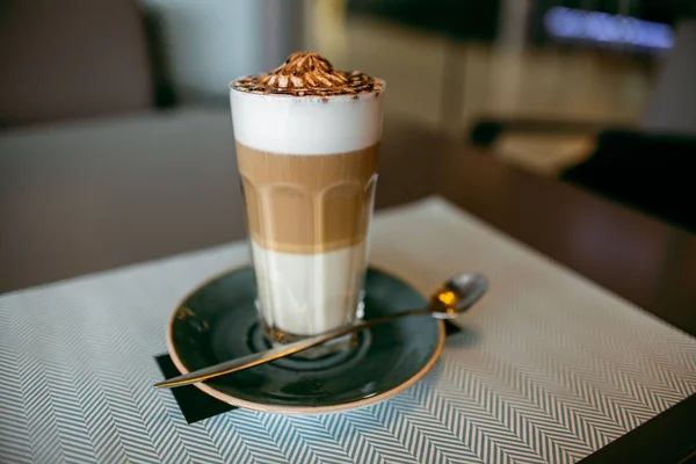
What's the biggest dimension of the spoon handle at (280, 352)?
Somewhere around 147 mm.

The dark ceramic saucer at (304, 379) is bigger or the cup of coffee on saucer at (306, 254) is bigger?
Looks like the cup of coffee on saucer.

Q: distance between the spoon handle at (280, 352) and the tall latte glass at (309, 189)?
~89 mm

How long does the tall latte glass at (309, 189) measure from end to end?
It measures roughly 166 mm.

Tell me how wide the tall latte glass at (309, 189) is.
I'd put it at 72 mm.

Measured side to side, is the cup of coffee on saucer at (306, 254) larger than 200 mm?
no

